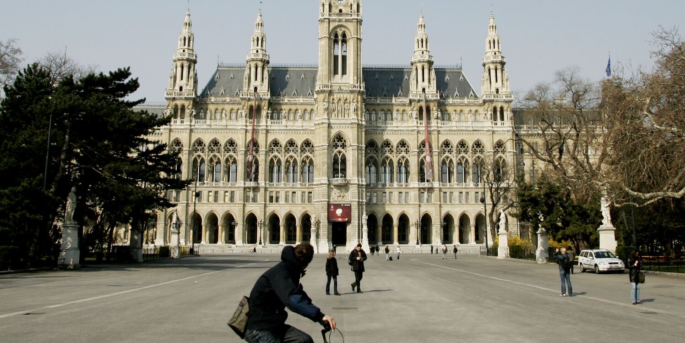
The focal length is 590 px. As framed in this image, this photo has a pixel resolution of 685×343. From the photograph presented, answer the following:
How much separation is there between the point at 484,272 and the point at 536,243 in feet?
85.5

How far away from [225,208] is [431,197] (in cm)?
2659

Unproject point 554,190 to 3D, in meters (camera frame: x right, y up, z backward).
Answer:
(13.85, -1.23, -39.21)

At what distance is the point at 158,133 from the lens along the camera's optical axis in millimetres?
67452

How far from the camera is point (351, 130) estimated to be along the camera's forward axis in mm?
76188

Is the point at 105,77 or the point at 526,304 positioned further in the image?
the point at 105,77

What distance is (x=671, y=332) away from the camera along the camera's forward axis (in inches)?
426

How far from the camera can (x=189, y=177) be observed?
74.6 m

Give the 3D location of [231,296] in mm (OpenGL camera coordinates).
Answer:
(-3184, -3597, -17090)

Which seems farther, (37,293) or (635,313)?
(37,293)

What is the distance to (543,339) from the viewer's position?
9978 millimetres

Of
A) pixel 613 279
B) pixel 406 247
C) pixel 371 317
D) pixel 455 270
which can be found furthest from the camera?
pixel 406 247

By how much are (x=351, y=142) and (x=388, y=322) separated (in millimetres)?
64175

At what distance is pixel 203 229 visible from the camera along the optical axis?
248 feet

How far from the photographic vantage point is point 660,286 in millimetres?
21256

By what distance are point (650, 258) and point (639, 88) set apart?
9905 millimetres

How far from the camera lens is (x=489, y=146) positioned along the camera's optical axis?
79652 millimetres

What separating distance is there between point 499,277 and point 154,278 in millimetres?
14918

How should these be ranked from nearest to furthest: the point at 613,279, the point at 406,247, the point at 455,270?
the point at 613,279 → the point at 455,270 → the point at 406,247

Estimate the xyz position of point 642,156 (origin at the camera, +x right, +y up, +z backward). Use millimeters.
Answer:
(13273, 669, -26548)

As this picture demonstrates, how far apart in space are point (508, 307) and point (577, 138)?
80.9 ft

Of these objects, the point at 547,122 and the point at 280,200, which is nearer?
the point at 547,122

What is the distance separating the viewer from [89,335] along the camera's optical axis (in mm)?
9799
